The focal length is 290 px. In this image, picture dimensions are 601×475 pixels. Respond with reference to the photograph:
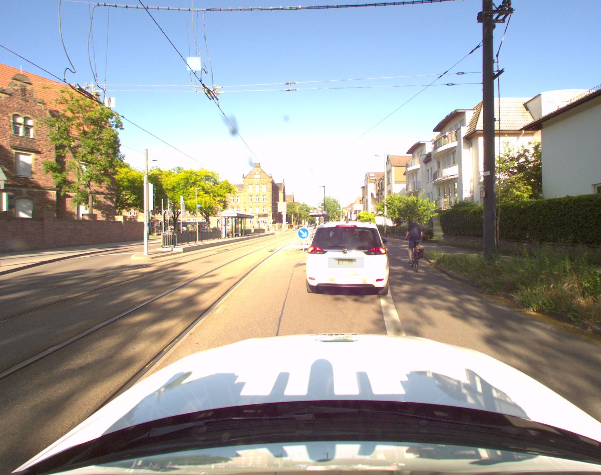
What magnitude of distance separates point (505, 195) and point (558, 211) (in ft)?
27.6

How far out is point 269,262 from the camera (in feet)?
41.1

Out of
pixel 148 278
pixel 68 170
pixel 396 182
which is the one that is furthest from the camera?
pixel 396 182

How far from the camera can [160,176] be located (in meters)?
58.3

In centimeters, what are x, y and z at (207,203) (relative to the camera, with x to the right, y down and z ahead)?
(-1621, -611, 5356)

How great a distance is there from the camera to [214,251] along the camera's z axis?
19408 millimetres

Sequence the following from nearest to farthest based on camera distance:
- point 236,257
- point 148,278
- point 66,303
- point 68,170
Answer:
point 66,303 < point 148,278 < point 236,257 < point 68,170

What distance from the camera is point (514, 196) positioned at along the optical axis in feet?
49.7

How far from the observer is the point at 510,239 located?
11.5 m

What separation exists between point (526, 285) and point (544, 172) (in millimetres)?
14699

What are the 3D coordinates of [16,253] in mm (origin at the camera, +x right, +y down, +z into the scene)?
(-16466, 879, 18953)

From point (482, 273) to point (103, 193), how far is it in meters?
44.7

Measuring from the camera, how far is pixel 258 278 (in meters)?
8.75

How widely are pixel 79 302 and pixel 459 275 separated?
9.38 m

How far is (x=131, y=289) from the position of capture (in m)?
7.79

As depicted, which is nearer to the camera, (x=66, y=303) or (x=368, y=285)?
(x=368, y=285)

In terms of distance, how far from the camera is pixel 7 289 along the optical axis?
28.1 feet

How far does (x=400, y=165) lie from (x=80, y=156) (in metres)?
43.3

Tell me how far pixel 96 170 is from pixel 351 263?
3664cm

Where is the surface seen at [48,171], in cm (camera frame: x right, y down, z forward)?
(-2600, -687, 3300)

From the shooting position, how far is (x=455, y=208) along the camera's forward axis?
1649 centimetres

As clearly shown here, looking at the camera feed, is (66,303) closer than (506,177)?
Yes
